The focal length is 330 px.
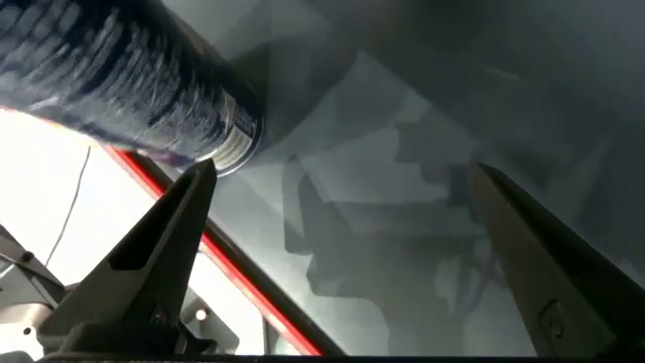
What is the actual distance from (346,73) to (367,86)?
0.055ft

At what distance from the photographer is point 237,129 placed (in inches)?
7.10

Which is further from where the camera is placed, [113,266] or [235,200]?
[235,200]

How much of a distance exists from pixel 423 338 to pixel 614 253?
0.120 metres

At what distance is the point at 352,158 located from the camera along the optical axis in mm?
210

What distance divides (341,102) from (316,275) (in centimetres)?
11.2

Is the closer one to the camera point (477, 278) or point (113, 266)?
point (113, 266)

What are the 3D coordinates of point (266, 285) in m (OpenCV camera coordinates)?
(-0.033, 0.065, 0.203)

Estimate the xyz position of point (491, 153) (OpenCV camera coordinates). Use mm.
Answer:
(106, -16, 203)

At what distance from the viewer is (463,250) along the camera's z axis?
19.6 centimetres

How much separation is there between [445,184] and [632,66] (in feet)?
0.460

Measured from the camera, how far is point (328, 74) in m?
0.220

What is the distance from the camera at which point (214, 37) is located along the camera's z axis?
23.1 centimetres

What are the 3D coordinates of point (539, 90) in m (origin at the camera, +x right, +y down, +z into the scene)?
(0.139, -0.057, 0.206)

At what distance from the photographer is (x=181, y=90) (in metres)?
0.124

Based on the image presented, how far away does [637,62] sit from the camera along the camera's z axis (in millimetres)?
205

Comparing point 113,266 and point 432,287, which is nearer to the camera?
point 113,266

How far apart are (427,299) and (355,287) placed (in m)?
0.043

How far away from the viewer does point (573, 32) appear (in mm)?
212

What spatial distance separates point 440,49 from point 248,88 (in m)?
0.128

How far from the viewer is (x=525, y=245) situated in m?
0.089
